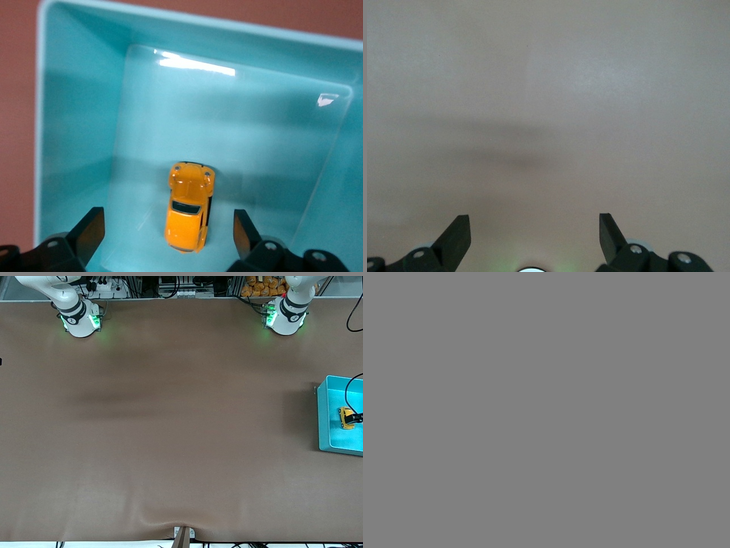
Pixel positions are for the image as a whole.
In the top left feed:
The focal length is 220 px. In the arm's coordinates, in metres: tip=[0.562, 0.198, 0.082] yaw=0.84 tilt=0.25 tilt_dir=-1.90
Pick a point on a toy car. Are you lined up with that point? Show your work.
Toy car: at (189, 214)
Going straight down, the gripper lands at: (186, 190)
Error right in the picture ≈ 0.004 m
Error up in the picture ≈ -0.021 m
Picture right, in the arm's axes = (cos(yaw), sin(yaw)) = (cos(0.84), sin(0.84)) = (0.667, 0.745)
Picture up, in the arm's axes = (-sin(yaw), cos(yaw)) = (-0.745, 0.667)
Move = error right · picture right + error up · picture up = 0.004 · (0.667, 0.745) + (-0.021) · (-0.745, 0.667) = (0.018, -0.011) m
Target = tip + move = (0.562, 0.198) + (0.018, -0.011) = (0.580, 0.187) m
Distance to move = √(0.018² + (-0.011)²) = 0.021 m
Lined up (within 0.02 m)? 0.021 ≥ 0.02, so no
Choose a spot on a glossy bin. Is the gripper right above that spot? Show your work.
Glossy bin: at (79, 113)
Going straight down, the gripper lands at: (186, 190)
Error right in the picture ≈ -0.086 m
Error up in the picture ≈ 0.078 m
Picture right, in the arm's axes = (cos(yaw), sin(yaw)) = (cos(0.84), sin(0.84)) = (0.667, 0.745)
Picture up, in the arm's axes = (-sin(yaw), cos(yaw)) = (-0.745, 0.667)
Move = error right · picture right + error up · picture up = -0.086 · (0.667, 0.745) + 0.078 · (-0.745, 0.667) = (-0.115, -0.012) m
Target = tip + move = (0.562, 0.198) + (-0.115, -0.012) = (0.447, 0.186) m
Distance to move = √((-0.115)² + (-0.012)²) = 0.116 m
Lined up (within 0.02 m)? 0.116 ≥ 0.02, so no
